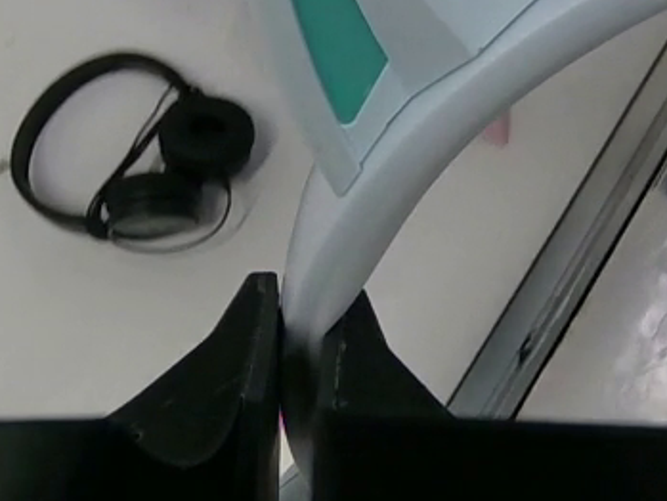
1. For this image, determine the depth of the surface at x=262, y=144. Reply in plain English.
Close to 573 millimetres.
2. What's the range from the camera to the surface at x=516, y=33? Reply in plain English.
Approximately 86 millimetres.
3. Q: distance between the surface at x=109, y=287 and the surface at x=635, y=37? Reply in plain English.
Roughly 446 millimetres in a straight line.
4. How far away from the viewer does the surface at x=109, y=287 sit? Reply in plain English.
The surface at x=109, y=287 sits about 551 millimetres away.
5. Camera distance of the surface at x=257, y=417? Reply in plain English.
Approximately 82 millimetres.
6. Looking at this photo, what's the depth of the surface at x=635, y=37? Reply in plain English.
About 578 millimetres from the camera.
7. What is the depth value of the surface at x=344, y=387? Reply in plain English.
Roughly 90 millimetres from the viewpoint.
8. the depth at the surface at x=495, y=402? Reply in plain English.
517 millimetres.
